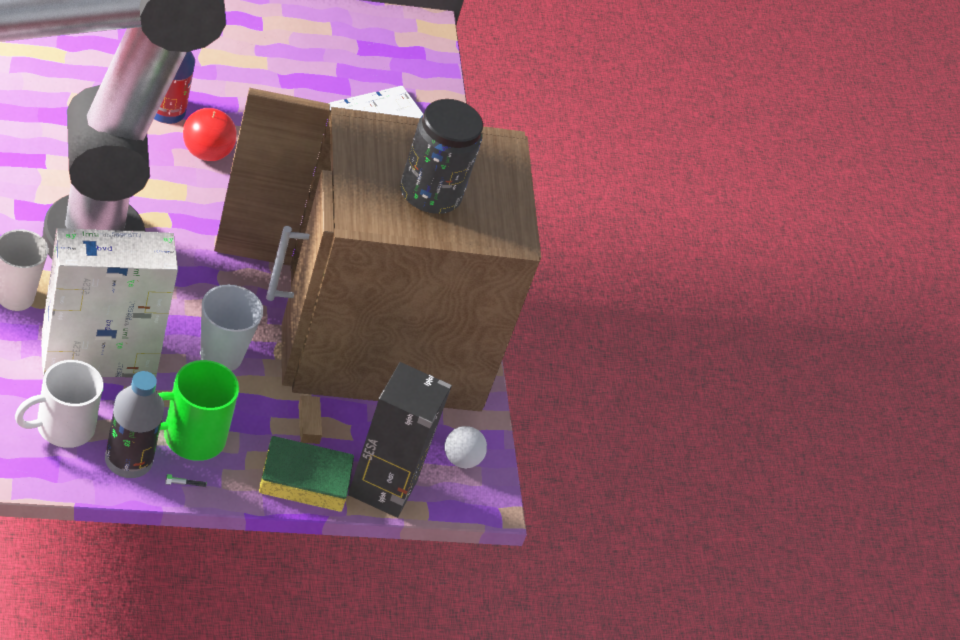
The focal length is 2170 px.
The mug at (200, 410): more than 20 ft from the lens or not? No.
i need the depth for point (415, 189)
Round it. ~9 ft.
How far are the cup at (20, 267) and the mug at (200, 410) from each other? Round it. ~1 ft.
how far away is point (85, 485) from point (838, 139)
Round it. ~8 ft.
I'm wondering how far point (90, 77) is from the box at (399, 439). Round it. ~3 ft.
